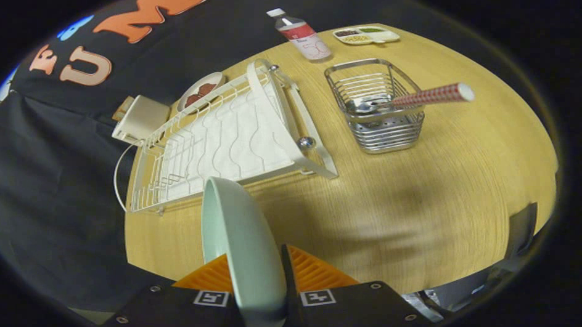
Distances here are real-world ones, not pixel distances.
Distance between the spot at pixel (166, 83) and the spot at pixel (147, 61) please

about 0.145 m

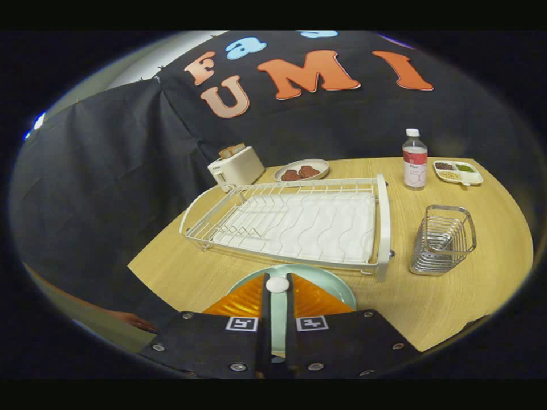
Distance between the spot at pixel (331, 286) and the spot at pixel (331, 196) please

about 0.269 m

